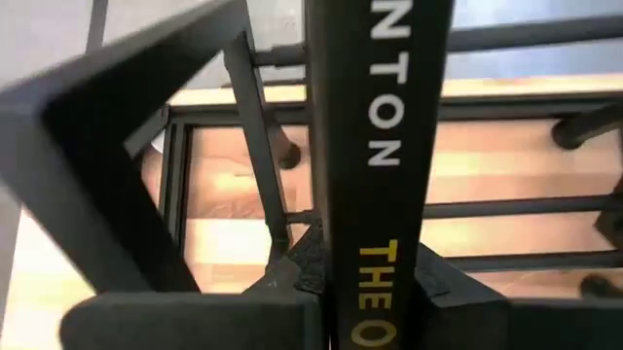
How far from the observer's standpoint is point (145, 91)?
0.286 feet

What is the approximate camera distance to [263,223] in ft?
1.018

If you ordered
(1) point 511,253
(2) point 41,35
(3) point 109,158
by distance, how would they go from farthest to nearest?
(2) point 41,35
(1) point 511,253
(3) point 109,158

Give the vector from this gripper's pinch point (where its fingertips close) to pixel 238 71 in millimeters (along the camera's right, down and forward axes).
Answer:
(-55, -82, 76)

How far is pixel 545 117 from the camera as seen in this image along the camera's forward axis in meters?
0.299

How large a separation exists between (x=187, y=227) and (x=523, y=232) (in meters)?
0.322

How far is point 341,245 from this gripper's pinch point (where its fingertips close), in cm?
5.3

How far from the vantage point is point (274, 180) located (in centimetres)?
24.7

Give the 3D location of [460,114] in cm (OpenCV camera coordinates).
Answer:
(14.2, -6.2, 30.3)

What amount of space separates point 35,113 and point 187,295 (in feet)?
0.174

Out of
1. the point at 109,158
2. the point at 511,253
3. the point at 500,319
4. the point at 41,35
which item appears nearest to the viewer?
the point at 500,319

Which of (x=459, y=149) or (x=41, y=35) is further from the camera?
(x=41, y=35)

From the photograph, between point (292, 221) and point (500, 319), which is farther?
point (292, 221)

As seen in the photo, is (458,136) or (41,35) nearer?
(458,136)

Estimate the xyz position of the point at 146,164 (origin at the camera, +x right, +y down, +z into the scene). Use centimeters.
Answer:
(-17.1, -1.3, 32.0)

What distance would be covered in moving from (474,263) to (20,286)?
0.448 m

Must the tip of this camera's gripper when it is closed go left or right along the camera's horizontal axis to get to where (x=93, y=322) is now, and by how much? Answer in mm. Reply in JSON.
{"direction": "left", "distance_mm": 35}

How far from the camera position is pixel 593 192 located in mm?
288

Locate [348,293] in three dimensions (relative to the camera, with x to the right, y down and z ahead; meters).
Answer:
(0.007, 0.023, 0.063)

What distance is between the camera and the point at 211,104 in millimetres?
323

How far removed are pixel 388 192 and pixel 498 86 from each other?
1.041ft

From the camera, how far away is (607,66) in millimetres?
306

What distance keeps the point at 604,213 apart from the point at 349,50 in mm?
348

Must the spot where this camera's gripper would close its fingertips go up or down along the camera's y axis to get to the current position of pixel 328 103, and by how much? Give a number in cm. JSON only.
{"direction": "up", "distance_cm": 3.0}

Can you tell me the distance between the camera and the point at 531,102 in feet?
0.970

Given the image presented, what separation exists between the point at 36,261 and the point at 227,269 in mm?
203

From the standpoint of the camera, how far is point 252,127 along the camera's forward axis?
8.36 inches
